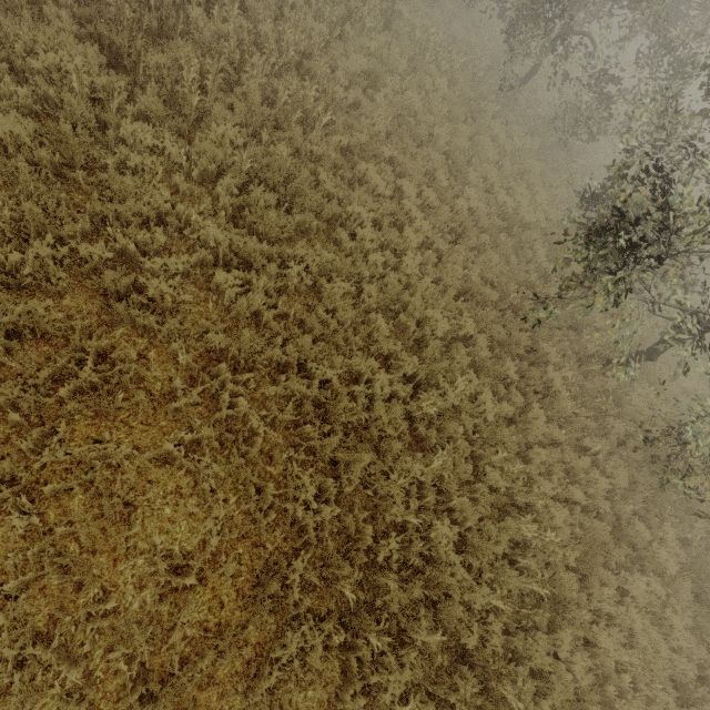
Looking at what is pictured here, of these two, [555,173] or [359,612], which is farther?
[555,173]

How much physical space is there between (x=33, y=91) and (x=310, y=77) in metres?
5.85

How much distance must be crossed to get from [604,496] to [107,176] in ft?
37.4

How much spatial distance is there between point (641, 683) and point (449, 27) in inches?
908

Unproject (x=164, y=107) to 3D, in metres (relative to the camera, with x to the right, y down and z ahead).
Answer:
(-3.32, -4.33, 6.20)

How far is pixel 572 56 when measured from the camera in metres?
13.8

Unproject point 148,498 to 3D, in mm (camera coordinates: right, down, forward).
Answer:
(-2415, 1677, 4145)

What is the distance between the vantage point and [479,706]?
443 centimetres

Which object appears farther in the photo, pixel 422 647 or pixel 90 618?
pixel 422 647

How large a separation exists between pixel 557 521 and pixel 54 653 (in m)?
7.48

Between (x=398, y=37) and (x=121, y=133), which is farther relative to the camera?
(x=398, y=37)

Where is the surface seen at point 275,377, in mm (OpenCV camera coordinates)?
(-1233, 354, 5520)

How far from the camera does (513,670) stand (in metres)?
5.39

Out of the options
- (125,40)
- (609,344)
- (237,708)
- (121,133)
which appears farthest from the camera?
(609,344)

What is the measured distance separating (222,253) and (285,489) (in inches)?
148

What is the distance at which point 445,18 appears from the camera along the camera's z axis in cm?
1559

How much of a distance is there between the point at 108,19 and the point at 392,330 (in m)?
7.39

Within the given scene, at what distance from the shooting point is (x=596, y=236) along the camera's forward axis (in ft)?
20.1

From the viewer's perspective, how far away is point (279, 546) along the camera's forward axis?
4.61 m

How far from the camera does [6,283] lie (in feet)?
13.7

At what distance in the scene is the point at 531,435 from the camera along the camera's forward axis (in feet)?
24.1

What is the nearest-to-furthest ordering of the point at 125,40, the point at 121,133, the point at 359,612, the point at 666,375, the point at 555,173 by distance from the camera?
the point at 359,612
the point at 121,133
the point at 125,40
the point at 666,375
the point at 555,173

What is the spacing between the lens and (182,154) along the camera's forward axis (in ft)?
19.0
